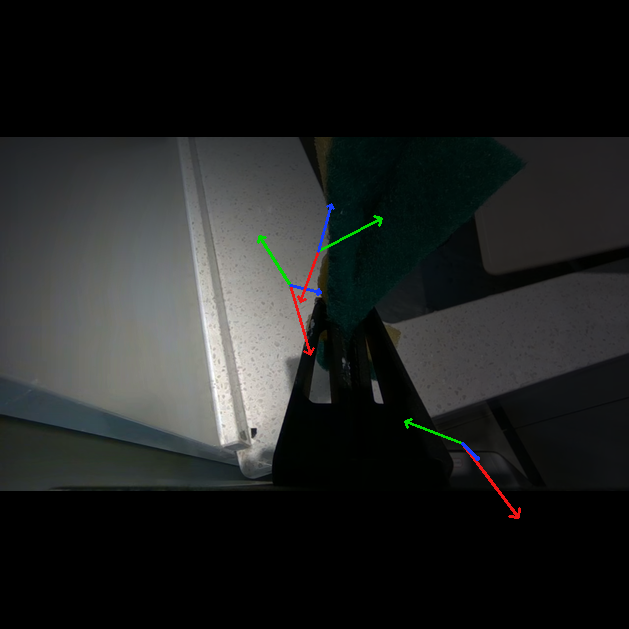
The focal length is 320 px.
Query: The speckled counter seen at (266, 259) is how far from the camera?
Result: Approx. 0.382 m
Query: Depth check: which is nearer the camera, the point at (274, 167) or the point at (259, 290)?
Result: The point at (259, 290)
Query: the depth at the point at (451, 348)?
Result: Approx. 0.321 m
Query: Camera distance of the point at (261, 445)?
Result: Approx. 0.285 m
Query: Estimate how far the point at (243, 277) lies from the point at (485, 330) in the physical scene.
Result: Approx. 0.268 m
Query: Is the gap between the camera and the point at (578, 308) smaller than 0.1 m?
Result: No
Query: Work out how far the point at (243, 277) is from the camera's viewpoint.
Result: Approx. 0.371 m
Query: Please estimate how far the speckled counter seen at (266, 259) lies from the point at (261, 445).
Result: Approx. 0.208 m
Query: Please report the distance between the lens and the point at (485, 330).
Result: Approx. 0.327 m
